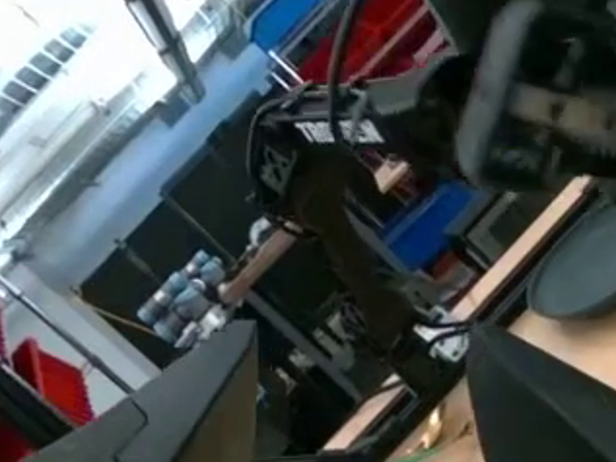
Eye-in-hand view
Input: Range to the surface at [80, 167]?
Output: around 4.52 m
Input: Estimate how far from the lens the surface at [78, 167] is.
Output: around 4.50 m
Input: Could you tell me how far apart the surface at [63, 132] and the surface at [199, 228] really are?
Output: around 1.16 m
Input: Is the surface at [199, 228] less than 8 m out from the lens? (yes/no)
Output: yes
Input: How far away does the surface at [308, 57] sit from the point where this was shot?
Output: around 3.78 m
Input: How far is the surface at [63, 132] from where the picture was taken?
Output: around 4.39 m
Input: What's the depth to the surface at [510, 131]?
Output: around 0.20 m
